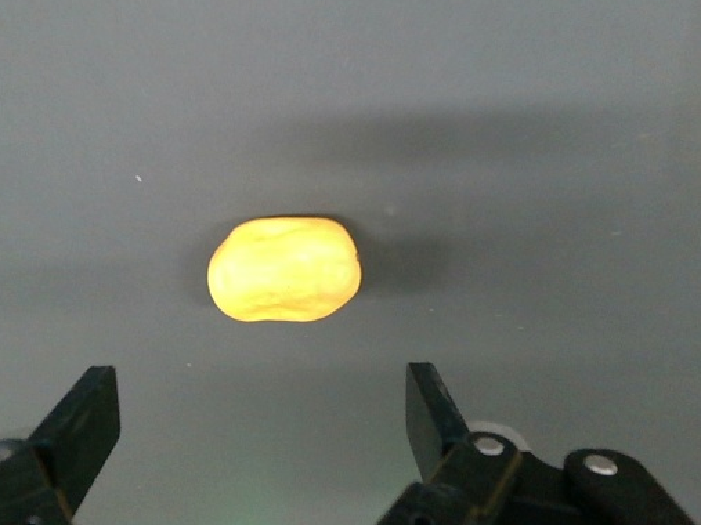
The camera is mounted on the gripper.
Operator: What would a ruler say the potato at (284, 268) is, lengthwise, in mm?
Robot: ~92mm
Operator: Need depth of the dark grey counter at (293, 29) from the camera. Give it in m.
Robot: ~0.304m
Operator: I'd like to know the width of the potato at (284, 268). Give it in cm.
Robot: ~6.3cm
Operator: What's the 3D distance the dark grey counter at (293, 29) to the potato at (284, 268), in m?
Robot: ~0.135m
